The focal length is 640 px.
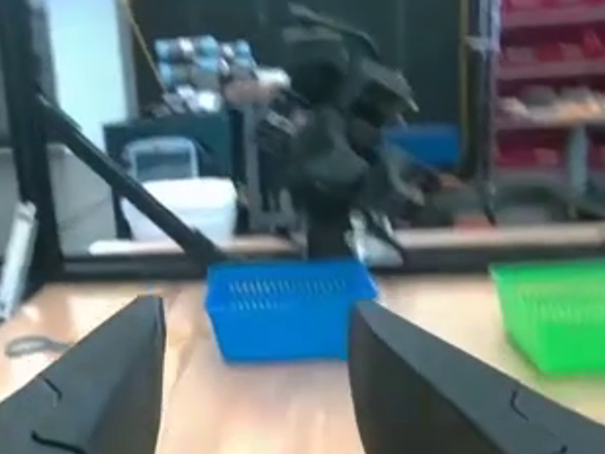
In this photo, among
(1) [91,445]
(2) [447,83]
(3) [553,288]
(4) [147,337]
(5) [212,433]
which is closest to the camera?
(1) [91,445]

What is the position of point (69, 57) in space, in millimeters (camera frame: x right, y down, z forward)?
(-1583, -1154, 4100)

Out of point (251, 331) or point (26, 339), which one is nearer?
point (251, 331)

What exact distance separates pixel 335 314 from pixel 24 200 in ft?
1.432

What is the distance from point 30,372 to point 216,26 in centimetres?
368.4

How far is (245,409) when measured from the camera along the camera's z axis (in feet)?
1.607

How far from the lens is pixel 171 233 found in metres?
0.756

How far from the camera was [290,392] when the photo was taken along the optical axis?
20.30 inches

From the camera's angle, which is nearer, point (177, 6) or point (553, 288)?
point (553, 288)

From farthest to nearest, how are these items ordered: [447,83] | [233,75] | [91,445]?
1. [447,83]
2. [233,75]
3. [91,445]

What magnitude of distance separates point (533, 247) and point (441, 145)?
3.181 meters

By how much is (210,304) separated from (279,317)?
6.3cm

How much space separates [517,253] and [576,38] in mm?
3223

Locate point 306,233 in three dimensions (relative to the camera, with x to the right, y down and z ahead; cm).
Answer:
(0.2, 0.8, 77.1)

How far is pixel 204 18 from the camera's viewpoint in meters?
3.947

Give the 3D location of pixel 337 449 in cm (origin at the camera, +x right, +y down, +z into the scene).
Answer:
(2.2, 15.1, 44.3)

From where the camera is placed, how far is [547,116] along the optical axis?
3308 millimetres

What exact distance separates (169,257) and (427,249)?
12.57 inches

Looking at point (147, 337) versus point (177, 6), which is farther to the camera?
point (177, 6)

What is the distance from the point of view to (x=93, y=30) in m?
4.037

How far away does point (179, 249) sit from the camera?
32.27 inches

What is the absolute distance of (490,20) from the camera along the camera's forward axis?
369.1 centimetres

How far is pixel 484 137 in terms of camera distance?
12.455 feet
